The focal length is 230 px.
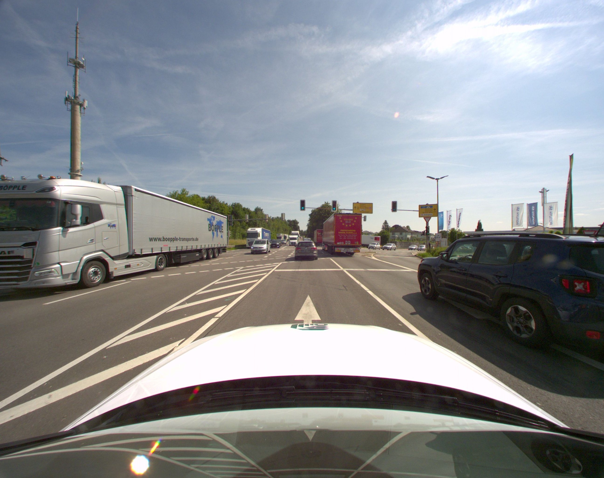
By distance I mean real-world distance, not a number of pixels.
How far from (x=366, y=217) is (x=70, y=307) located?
4072 cm

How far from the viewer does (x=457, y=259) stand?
189 inches

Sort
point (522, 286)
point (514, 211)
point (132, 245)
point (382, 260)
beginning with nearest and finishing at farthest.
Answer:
point (522, 286), point (132, 245), point (382, 260), point (514, 211)

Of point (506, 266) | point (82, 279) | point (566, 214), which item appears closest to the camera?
point (506, 266)

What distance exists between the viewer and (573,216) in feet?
62.8

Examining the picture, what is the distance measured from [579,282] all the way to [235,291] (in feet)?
22.6

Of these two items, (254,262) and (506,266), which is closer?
(506,266)

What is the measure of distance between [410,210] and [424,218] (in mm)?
1908

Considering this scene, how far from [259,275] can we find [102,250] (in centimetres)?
585

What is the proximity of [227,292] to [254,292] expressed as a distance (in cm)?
77

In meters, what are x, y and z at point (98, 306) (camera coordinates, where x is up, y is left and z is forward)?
(-1.68, 5.16, 5.62)

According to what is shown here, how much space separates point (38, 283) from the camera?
7131mm

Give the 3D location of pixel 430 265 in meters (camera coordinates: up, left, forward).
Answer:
(-0.68, -3.11, 5.65)

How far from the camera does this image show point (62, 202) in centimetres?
749

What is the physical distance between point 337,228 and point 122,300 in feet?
54.3

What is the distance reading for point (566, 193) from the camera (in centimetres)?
1890

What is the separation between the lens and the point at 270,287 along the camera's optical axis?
23.8ft

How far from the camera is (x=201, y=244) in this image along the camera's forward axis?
56.1ft

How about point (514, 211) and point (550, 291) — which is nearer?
point (550, 291)

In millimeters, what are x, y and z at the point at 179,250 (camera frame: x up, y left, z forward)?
(-750, 7825, 13956)

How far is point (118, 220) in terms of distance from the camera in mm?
9337

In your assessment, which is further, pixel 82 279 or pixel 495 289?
pixel 82 279

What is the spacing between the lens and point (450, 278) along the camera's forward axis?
490 centimetres
